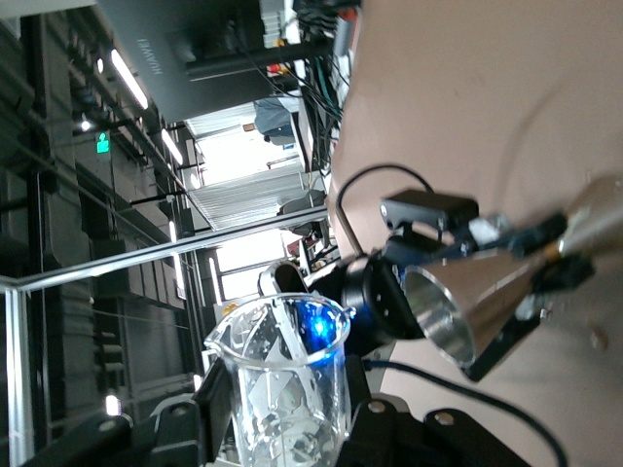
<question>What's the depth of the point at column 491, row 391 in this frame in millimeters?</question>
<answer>461 mm.</answer>
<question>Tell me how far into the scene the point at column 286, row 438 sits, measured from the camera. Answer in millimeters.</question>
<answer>140 mm.</answer>
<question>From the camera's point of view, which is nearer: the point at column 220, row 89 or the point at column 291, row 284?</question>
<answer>The point at column 291, row 284.</answer>
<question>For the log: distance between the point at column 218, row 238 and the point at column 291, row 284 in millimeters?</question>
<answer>1138 mm.</answer>
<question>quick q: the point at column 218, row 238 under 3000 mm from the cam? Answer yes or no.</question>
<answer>Yes.</answer>
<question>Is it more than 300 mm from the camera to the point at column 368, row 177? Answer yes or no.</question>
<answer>Yes.</answer>
